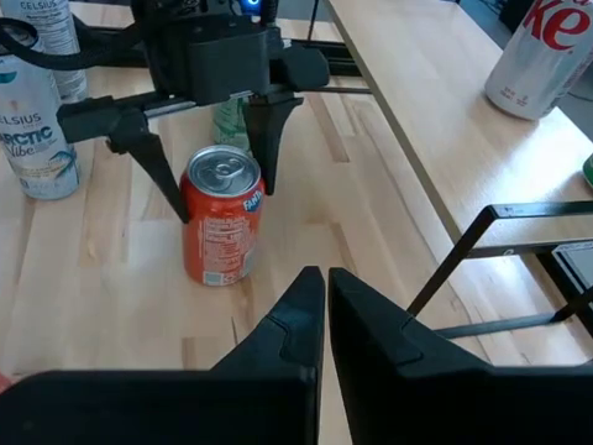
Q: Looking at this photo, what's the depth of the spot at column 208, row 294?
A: approx. 0.364m
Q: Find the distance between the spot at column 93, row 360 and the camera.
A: approx. 0.311m
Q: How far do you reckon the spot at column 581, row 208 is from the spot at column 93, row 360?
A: approx. 0.362m
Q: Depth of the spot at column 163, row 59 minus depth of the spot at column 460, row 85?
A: approx. -0.155m
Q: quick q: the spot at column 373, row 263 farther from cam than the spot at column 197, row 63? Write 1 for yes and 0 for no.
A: 1
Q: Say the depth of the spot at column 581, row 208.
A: approx. 0.251m
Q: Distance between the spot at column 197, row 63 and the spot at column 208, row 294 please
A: approx. 0.216m
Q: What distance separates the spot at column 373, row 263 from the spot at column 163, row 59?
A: approx. 0.279m
